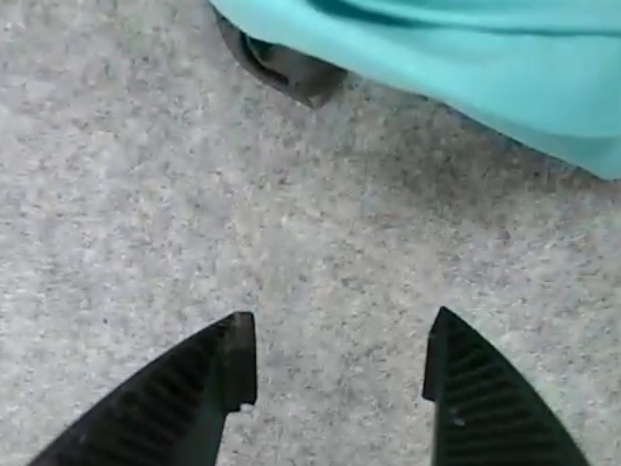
Question: The teal shirt seen at (511, 26) is how far from the camera? Give it in centimetres. Roughly is fine.
Answer: 11

Question: Tell me how far into the scene the spot at (436, 224) sits, measured from the camera. Give it in centimetres. Roughly is fine.
Answer: 19

Question: Less than 8.3 cm between the lens and the spot at (219, 48)?
Answer: No.

Question: Range to the spot at (450, 213)? Give it in centimetres. Roughly is fine.
Answer: 19

Question: I'd like the distance from the camera to the spot at (169, 72). Give it in centimetres. Roughly is fine.
Answer: 17

Question: Using depth, how far is the teal shirt seen at (511, 26) from the spot at (587, 244)? Give it in centimetres. Roughly is fine.
Answer: 10

Question: Give me the depth of the spot at (49, 127). Give it in centimetres. Roughly is fine.
Answer: 17

